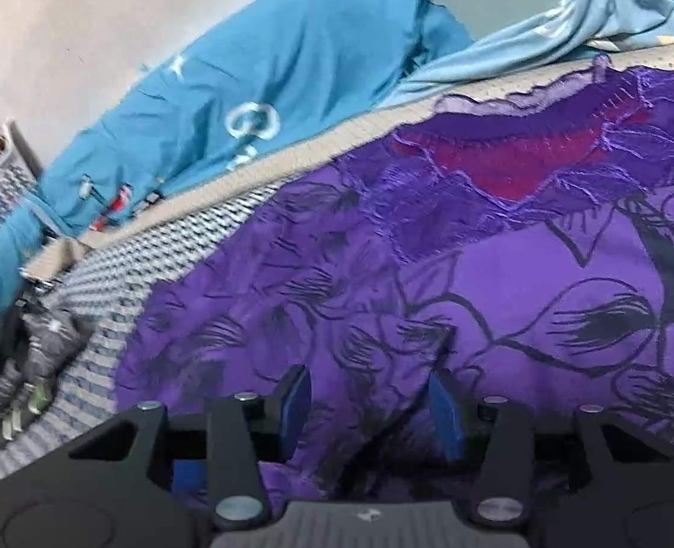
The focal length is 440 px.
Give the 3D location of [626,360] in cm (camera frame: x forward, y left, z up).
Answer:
(15.1, -11.7, -3.5)

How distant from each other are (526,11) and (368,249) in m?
0.237

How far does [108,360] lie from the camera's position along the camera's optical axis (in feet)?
1.416

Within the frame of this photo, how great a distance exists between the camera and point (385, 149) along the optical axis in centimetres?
32.8

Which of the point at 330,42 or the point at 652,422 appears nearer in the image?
the point at 652,422

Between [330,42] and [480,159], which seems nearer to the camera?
[480,159]

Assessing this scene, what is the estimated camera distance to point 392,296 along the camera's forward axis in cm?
23.4

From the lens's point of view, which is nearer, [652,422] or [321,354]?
[652,422]

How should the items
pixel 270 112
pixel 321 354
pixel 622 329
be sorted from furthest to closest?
pixel 270 112, pixel 321 354, pixel 622 329

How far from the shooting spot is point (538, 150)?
0.251 m

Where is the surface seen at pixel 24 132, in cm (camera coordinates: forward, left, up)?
(80.0, 72.5, 32.0)

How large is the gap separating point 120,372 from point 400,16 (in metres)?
0.388

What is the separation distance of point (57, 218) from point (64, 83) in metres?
0.266

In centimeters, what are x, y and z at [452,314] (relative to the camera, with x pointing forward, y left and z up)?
(21.0, -5.6, -2.0)

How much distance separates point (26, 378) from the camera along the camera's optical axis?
1.450 feet

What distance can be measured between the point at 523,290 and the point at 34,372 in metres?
0.538

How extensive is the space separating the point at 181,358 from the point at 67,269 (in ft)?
2.015

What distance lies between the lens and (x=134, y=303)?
47.8 centimetres

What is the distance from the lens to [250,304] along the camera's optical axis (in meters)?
0.301

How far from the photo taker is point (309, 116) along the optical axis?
434 mm

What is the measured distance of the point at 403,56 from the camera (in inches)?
13.92

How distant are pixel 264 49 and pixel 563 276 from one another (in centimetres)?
37.1

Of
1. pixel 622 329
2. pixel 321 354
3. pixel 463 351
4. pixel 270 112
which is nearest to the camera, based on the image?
pixel 622 329
